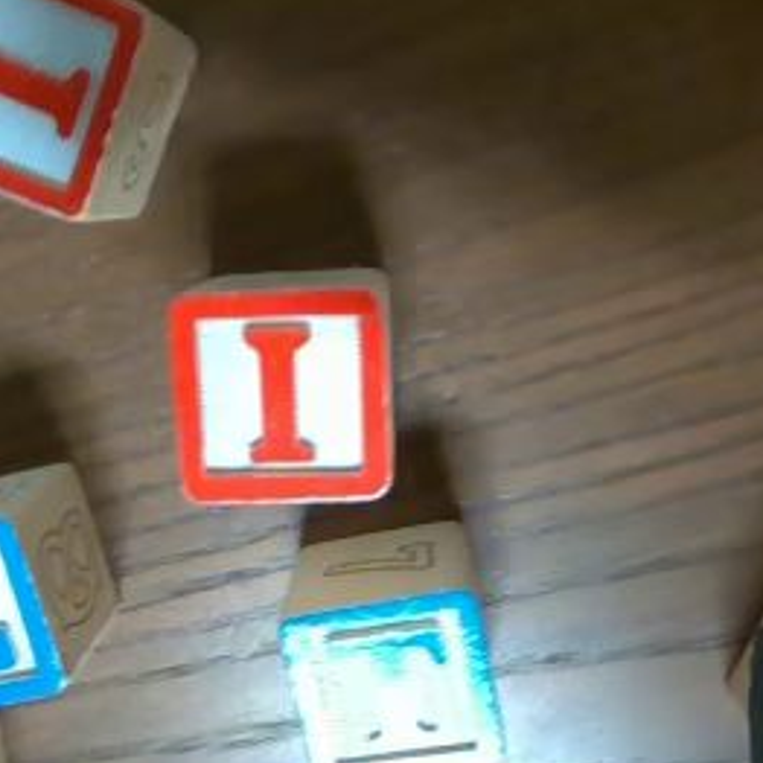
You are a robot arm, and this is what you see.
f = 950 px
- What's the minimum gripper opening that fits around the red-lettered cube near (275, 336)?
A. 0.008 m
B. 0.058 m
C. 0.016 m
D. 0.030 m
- D
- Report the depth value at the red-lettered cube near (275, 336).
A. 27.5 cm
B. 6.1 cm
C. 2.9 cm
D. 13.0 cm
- D
